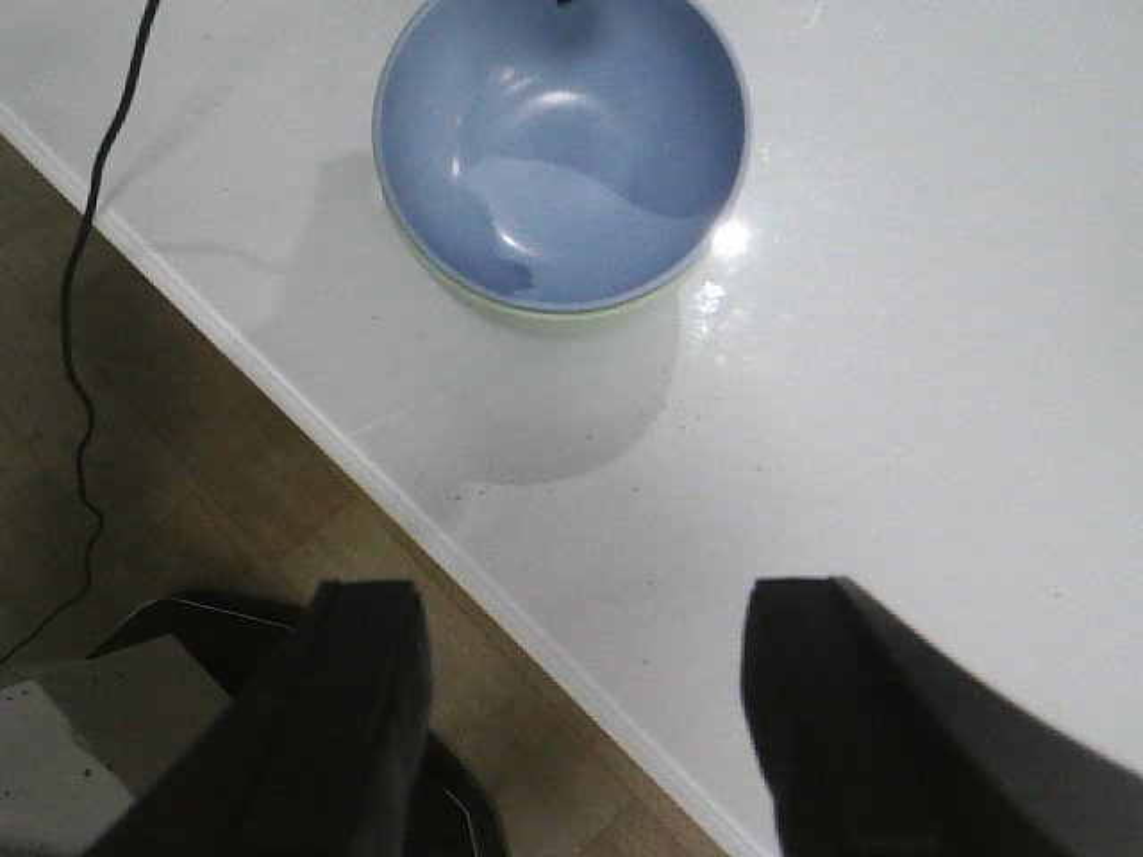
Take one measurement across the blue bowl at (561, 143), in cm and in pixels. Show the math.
Actual size ≈ 13.3 cm
Opposite edges: (375, 156), (742, 156)
Apparent size = 742 - 375 = 367 px
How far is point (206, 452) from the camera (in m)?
1.166
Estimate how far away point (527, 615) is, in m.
0.333
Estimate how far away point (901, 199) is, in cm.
39.8
